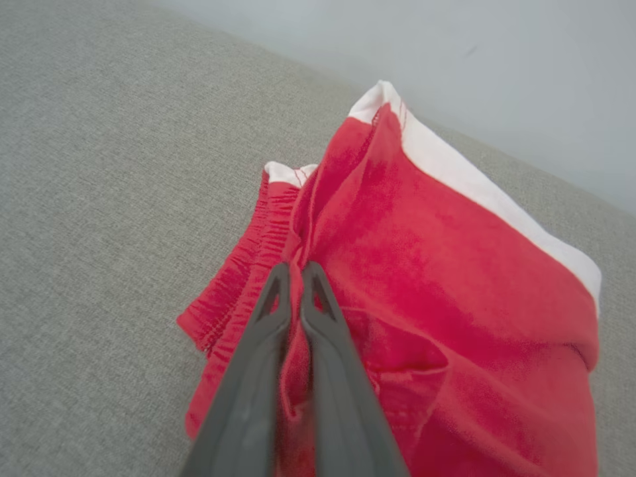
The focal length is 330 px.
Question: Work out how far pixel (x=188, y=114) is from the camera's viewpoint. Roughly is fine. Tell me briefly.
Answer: Looks like 20 centimetres.

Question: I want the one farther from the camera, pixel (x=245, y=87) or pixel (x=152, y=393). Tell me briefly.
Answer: Pixel (x=245, y=87) is further.

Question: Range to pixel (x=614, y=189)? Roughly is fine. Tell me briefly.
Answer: About 37 centimetres.

